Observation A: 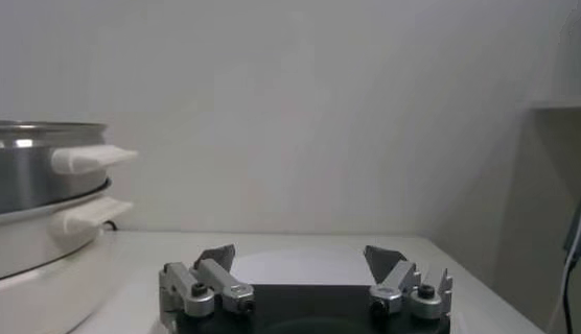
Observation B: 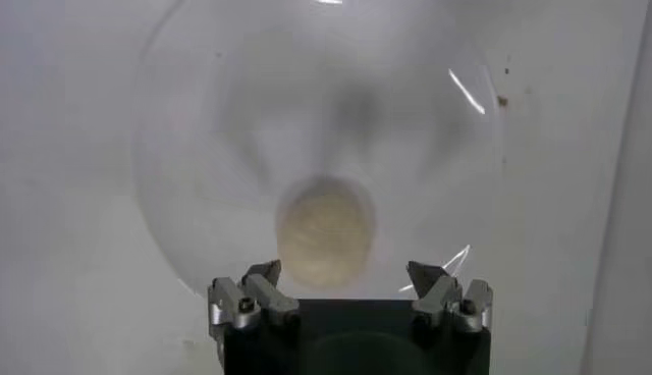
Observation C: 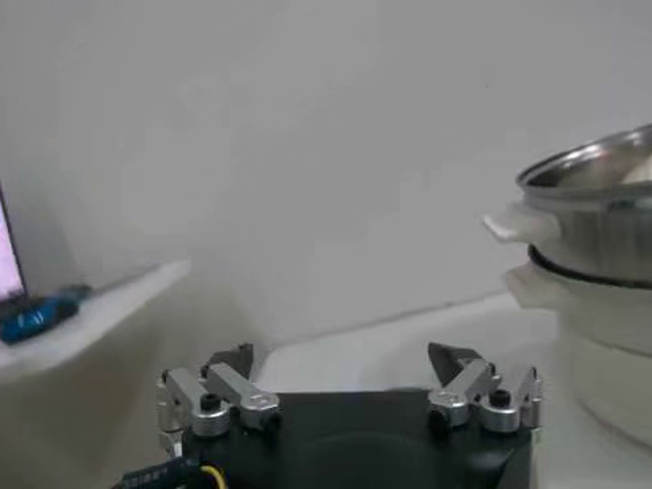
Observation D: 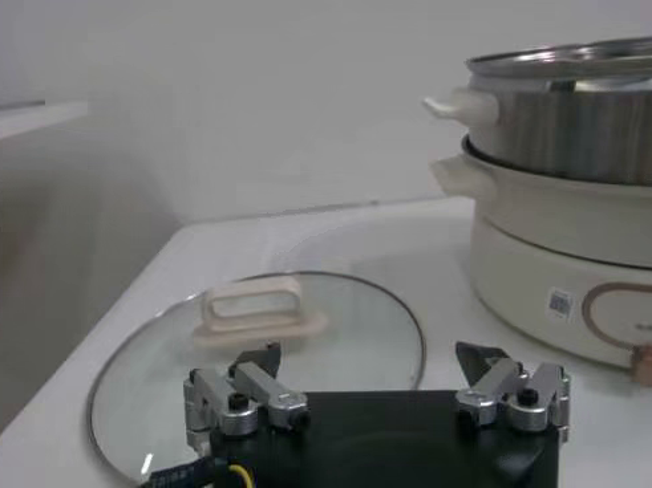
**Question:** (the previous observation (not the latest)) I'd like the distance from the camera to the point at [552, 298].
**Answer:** about 36.3cm

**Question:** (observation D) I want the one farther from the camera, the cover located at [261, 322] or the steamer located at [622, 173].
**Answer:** the cover

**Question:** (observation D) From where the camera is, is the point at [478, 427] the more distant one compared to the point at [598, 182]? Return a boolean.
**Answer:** false

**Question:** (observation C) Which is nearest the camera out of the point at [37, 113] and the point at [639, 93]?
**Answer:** the point at [639, 93]

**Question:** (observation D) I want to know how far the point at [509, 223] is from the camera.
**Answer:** about 33.3cm

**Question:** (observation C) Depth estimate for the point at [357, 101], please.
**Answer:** about 67.5cm

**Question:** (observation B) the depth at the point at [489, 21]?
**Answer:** about 31.0cm

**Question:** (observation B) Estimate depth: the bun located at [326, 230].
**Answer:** about 29.5cm

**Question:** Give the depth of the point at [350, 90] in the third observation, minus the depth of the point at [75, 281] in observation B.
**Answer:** 40.4cm

